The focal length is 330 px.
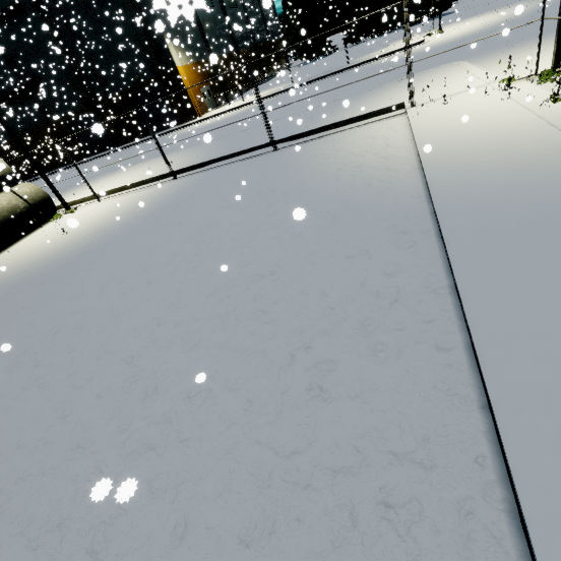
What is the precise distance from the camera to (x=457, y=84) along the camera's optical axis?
11.8 metres

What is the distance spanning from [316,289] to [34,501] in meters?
4.31

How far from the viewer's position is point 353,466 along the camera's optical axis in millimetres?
2788

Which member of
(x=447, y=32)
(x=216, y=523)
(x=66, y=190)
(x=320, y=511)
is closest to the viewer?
(x=320, y=511)

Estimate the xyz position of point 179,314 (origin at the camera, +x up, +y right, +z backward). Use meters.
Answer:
(-0.61, -1.78, -5.73)

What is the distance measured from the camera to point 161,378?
453 cm

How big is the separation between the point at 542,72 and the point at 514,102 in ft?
7.25

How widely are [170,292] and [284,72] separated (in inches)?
286

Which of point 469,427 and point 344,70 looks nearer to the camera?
point 469,427

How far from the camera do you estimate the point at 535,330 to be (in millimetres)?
3107

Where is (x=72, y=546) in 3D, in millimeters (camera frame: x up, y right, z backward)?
(-2525, -1973, -3018)

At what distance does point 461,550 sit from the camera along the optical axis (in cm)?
214

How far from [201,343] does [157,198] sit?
1023 centimetres

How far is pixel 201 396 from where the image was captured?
13.1 feet

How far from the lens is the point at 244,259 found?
6617 mm

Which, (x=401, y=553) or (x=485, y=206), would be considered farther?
(x=485, y=206)

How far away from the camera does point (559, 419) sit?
2453 mm

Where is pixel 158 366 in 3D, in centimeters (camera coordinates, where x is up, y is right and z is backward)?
(-127, -180, -477)

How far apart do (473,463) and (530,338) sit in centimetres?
135

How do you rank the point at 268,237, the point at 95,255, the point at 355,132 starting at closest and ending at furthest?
the point at 268,237 → the point at 95,255 → the point at 355,132

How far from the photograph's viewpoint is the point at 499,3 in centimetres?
3408

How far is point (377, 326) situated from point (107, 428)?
12.0 ft

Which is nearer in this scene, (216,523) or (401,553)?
(401,553)
